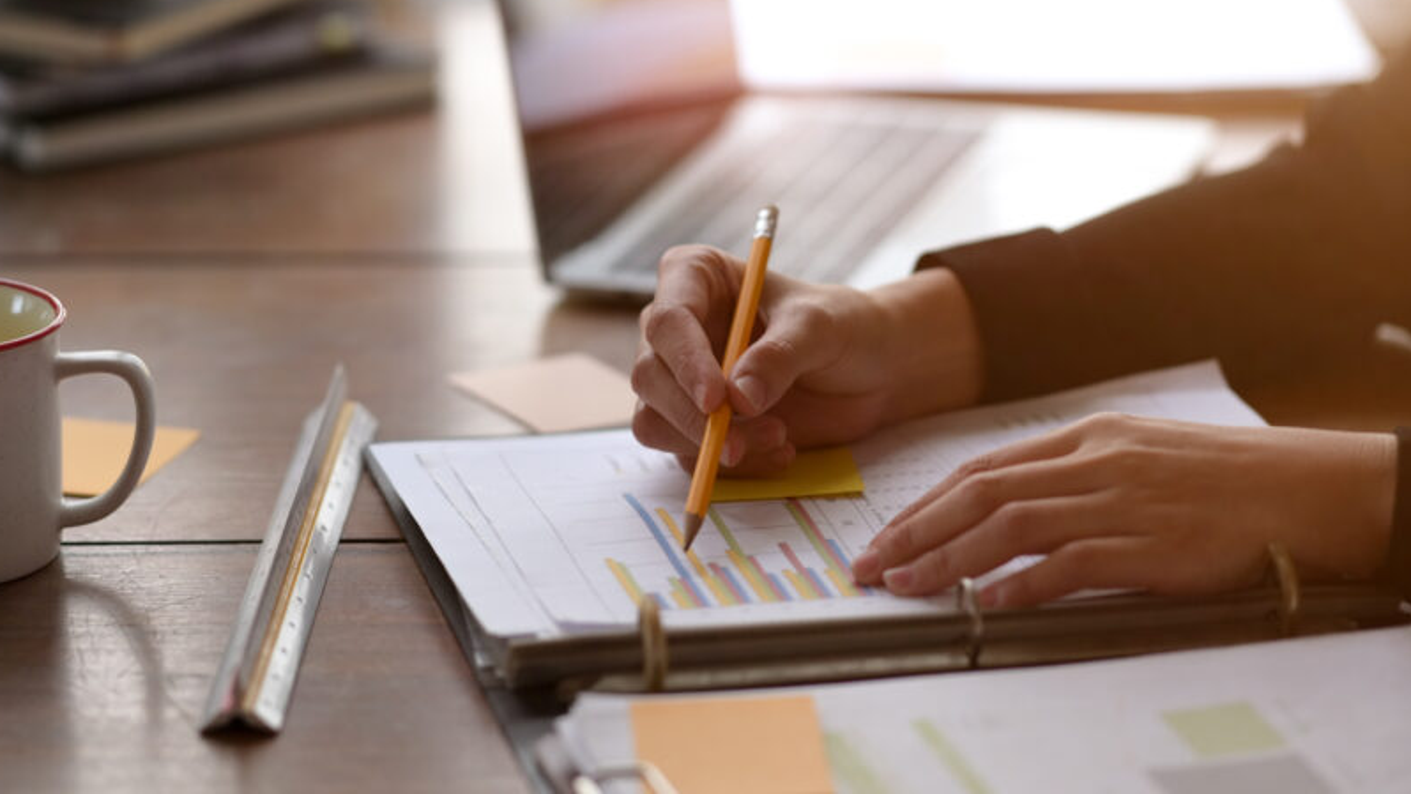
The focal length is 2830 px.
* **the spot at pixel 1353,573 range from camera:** 90.4 cm
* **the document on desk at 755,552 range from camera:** 91.6 cm
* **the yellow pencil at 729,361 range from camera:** 98.0 cm
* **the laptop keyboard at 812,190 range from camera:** 134.6 cm
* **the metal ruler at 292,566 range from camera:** 93.5 cm
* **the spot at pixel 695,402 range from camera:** 96.1 cm
